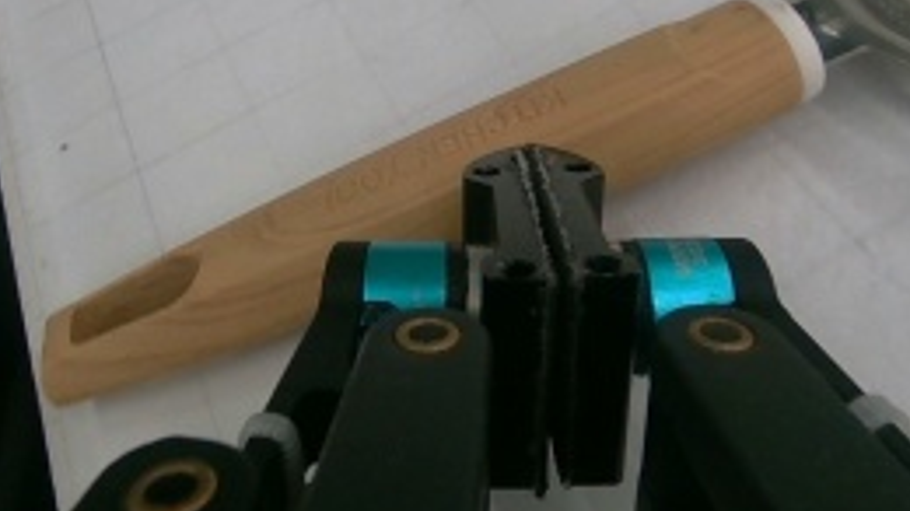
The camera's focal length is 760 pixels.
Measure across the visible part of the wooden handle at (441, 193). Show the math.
Actual size ≈ 12.8 cm
Endpoints: (39, 368), (807, 35)
Apparent size = √((807 - 39)² + (368 - 35)²) = 837 px
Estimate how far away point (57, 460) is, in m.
0.116
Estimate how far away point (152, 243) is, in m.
0.133
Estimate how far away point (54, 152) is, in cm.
15.0
